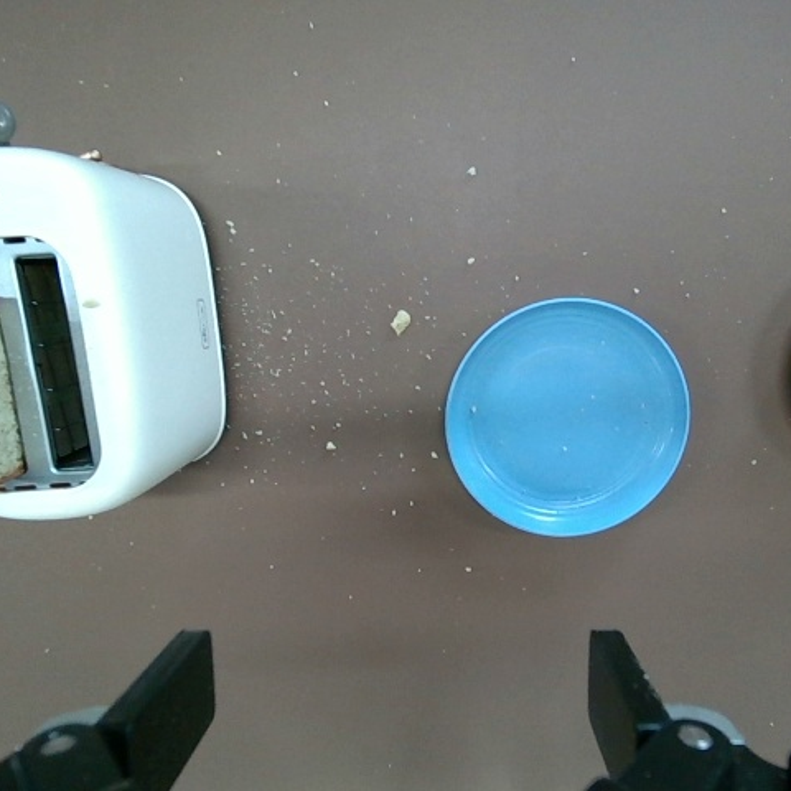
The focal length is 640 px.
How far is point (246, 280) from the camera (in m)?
0.52
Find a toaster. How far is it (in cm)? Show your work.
Location: (88, 251)
Endpoints: (45, 150), (88, 515)
Apparent span = sqrt((88 - 45)^2 + (515 - 150)^2) = 368 px
Physical span: about 21.4 cm
Distance = focal length * physical span / apparent span = 640 * 21.4 / 368 = 37.2 cm
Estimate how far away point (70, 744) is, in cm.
10.3
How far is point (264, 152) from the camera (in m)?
0.50
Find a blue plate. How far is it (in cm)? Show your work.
Location: (567, 407)
Endpoints: (445, 417), (688, 417)
Apparent span = 688 - 445 = 243 px
Physical span: about 19.6 cm
Distance = focal length * physical span / apparent span = 640 * 19.6 / 243 = 51.6 cm
